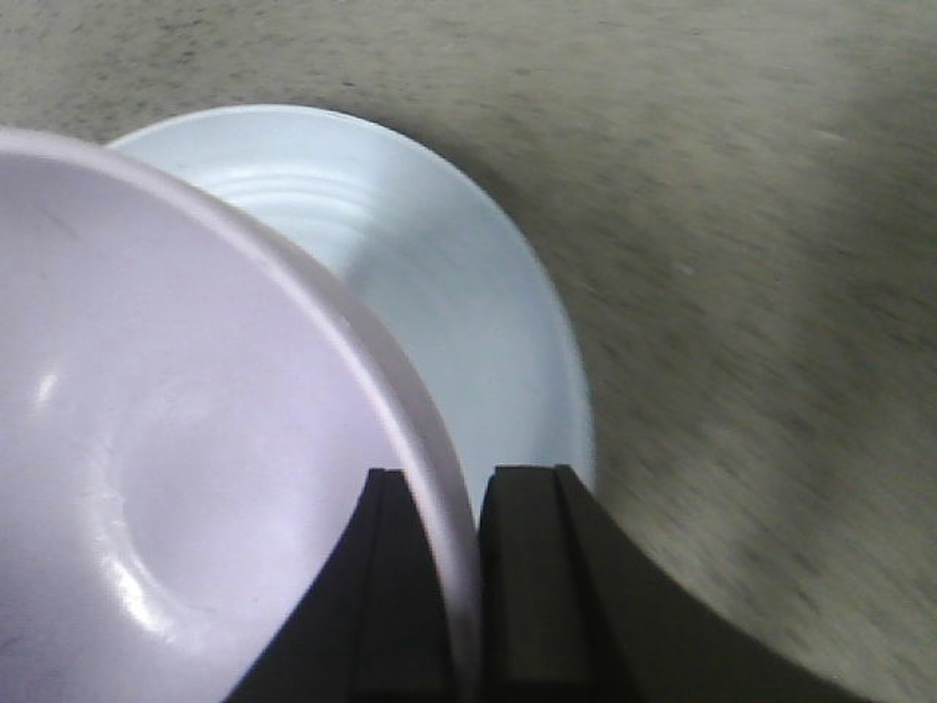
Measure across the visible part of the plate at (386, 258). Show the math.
Real span ≈ 17.1 cm
Edges: (236, 107), (595, 470)
Span in pixels = √((595 - 236)² + (470 - 107)²) = 511 px
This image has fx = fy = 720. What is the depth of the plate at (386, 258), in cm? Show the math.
Depth = focal length × real span / span in pixels = 720 × 17.1 / 511 = 24.1 cm
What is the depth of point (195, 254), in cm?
12.6
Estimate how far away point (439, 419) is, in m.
0.105
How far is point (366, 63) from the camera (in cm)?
28.8
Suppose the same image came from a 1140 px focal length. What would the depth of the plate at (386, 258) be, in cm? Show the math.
Depth = focal length × real span / span in pixels = 1140 × 17.1 / 511 = 38.1 cm
